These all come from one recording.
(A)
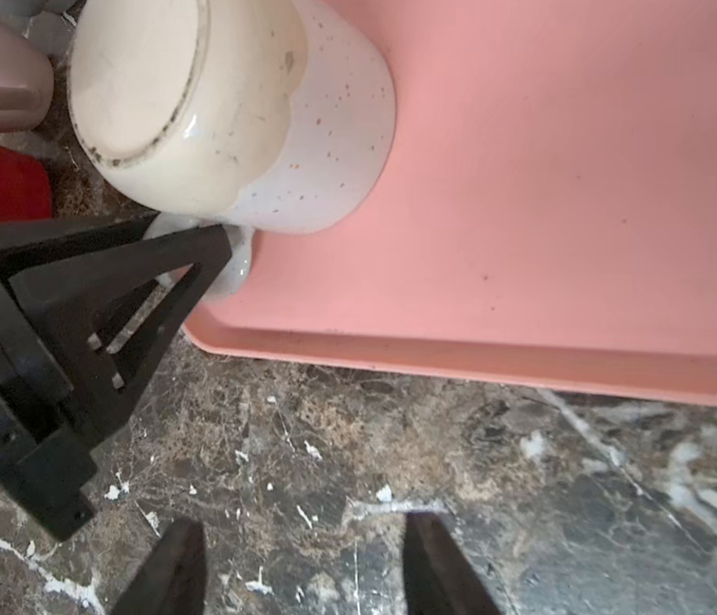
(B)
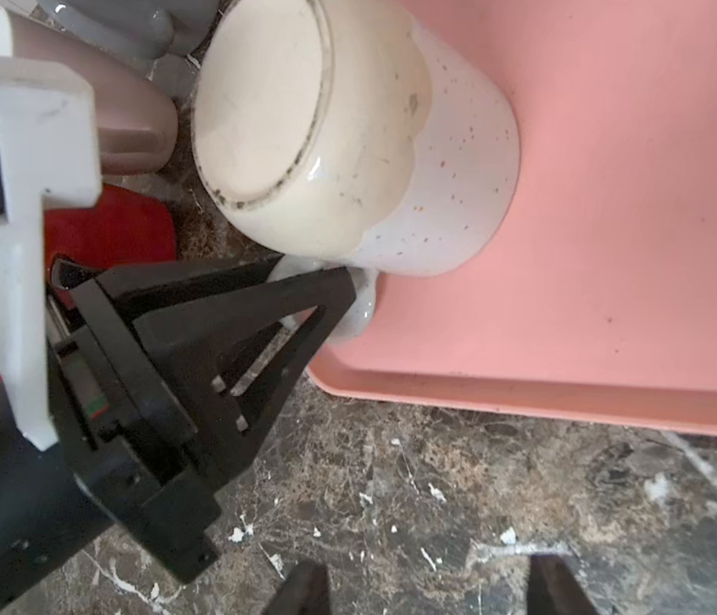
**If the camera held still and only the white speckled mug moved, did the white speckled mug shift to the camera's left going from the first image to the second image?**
no

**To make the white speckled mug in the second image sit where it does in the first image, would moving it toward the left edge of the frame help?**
yes

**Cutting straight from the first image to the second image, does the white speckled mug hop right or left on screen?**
right

